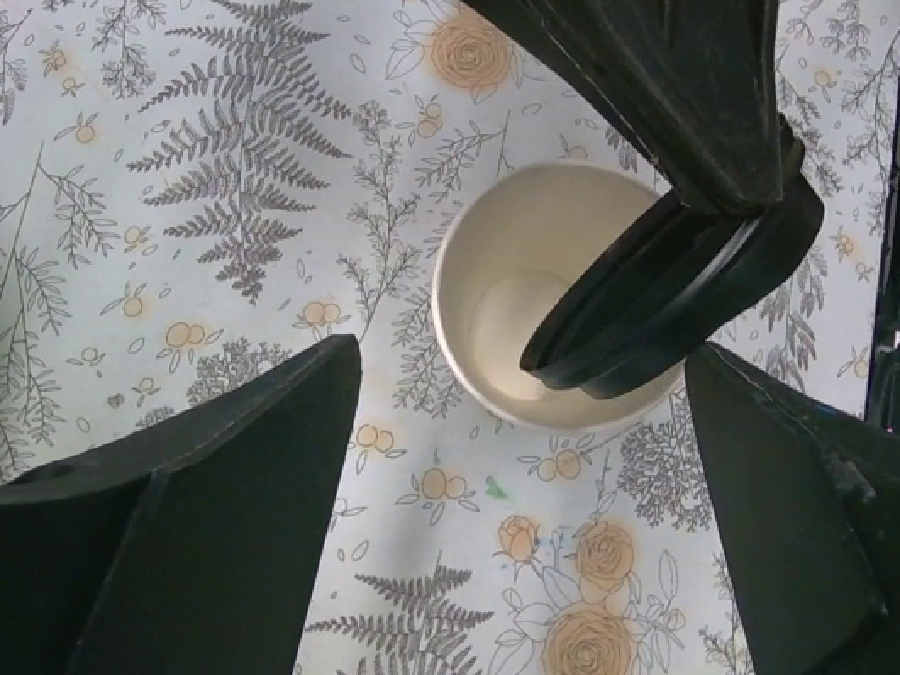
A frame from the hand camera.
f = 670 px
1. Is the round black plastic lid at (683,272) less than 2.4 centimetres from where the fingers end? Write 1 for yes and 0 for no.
0
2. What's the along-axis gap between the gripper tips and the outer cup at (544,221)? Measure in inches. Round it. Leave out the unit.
4
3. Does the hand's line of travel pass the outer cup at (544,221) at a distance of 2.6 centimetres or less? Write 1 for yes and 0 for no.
0
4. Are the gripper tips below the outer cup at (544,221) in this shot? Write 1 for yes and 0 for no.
1
